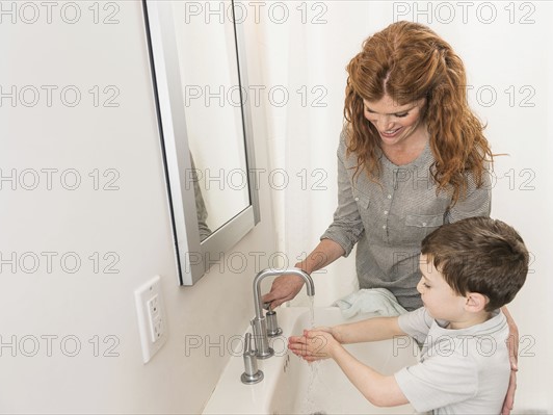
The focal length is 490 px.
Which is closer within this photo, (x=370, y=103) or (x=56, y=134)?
(x=56, y=134)

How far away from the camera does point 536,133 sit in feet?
4.39

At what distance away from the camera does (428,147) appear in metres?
1.09

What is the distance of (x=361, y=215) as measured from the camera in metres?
1.22

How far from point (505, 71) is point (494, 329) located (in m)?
0.77

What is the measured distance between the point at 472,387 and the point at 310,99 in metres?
0.91

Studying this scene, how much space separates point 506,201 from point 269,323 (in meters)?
0.78

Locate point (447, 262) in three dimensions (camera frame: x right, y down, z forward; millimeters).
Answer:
(302, 97, 857)

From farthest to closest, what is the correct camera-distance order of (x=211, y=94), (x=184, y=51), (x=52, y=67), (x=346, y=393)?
(x=346, y=393) → (x=211, y=94) → (x=184, y=51) → (x=52, y=67)

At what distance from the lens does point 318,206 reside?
154cm

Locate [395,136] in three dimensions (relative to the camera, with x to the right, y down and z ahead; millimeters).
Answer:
(253, -150, 1035)

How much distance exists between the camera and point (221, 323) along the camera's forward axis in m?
1.07

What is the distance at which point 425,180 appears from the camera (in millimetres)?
1093

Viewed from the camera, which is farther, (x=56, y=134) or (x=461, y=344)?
(x=461, y=344)

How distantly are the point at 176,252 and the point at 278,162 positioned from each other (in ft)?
2.52

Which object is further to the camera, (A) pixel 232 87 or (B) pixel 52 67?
(A) pixel 232 87

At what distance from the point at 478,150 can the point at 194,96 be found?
633mm

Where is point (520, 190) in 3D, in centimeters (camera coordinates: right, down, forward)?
(70, -5, 139)

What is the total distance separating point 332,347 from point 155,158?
52cm

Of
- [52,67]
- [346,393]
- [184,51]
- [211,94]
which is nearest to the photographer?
[52,67]

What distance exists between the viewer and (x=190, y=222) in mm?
837

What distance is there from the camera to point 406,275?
120 cm

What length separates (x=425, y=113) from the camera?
1045 mm
